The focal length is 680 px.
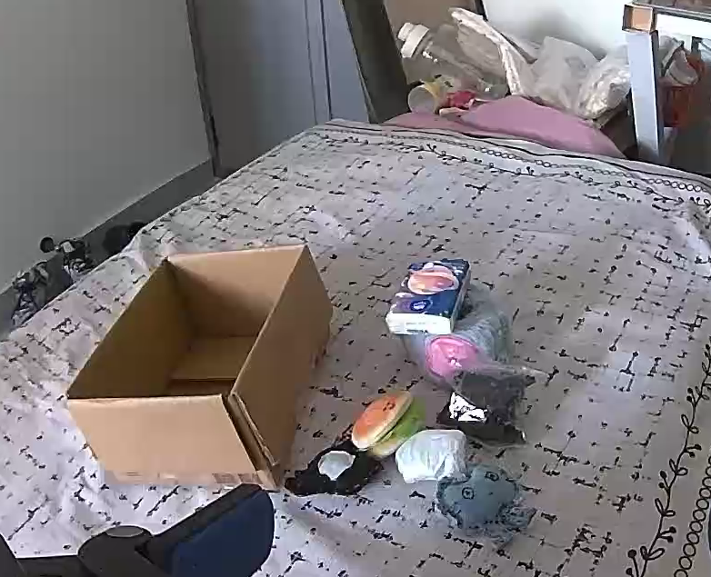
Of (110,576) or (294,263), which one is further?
(294,263)

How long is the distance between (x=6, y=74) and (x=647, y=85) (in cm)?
149.7

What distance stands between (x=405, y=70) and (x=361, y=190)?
0.43 metres

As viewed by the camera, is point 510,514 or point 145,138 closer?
point 510,514

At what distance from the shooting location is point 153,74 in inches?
76.17

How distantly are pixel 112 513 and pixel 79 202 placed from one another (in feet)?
4.95

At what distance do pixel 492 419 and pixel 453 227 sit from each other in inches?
13.92

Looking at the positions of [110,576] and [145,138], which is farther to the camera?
[145,138]

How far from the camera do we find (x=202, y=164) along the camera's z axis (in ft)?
7.22

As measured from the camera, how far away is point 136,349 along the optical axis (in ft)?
1.99

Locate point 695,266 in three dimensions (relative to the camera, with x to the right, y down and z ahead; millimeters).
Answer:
(368, -27, 674)

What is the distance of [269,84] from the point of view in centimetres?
193.6

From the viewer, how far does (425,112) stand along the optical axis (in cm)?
120.2

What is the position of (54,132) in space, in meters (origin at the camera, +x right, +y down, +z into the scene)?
(-0.843, -0.428, 1.709)

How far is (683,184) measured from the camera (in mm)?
810

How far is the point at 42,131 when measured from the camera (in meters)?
1.67

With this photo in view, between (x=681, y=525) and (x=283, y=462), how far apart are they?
30.4 centimetres

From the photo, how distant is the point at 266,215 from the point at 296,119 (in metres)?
1.11

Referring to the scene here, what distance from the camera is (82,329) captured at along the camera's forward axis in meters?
0.74

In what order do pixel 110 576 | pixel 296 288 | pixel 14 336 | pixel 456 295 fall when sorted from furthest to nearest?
pixel 14 336 → pixel 296 288 → pixel 456 295 → pixel 110 576

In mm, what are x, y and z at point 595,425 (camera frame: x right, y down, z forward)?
(192, 111, 514)

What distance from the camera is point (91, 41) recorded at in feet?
5.63

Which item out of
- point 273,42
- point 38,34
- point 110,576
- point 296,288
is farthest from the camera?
point 273,42
